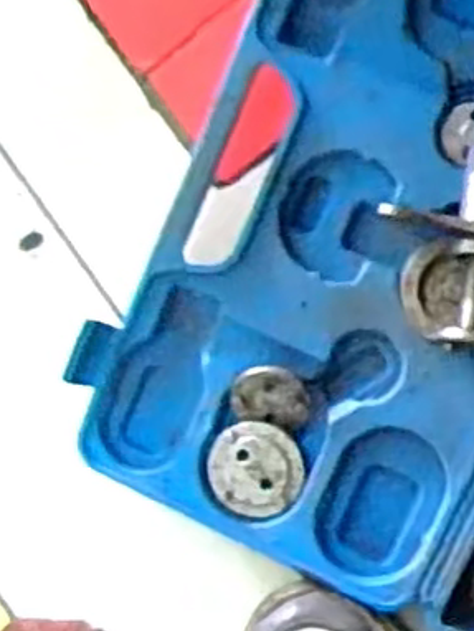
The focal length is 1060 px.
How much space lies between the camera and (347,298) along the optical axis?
532 mm

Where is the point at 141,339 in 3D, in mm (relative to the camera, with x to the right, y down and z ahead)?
(-49, 13, 559)

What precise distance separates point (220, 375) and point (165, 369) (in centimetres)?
3.5

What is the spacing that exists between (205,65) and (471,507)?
0.879 ft

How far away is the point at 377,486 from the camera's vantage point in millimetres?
535

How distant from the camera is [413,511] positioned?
0.53 metres

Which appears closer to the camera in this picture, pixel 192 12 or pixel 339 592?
pixel 339 592

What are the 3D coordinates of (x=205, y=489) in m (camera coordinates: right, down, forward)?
(-0.017, 0.091, 0.549)

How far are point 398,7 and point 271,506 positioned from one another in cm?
25.4

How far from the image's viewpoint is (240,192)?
0.58m

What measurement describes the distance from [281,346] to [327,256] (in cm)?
5.0

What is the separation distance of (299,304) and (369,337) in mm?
39

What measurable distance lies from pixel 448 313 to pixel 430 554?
0.12m

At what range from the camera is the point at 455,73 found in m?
0.53

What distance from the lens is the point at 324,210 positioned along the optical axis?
0.55 m

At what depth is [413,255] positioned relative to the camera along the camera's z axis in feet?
1.73

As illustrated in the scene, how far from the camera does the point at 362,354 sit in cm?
53.2

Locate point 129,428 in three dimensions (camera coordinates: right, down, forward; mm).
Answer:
(-57, 61, 570)

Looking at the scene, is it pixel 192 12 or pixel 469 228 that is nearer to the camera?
pixel 469 228

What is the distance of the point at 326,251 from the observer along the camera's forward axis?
1.775ft

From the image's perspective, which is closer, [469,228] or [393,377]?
[469,228]
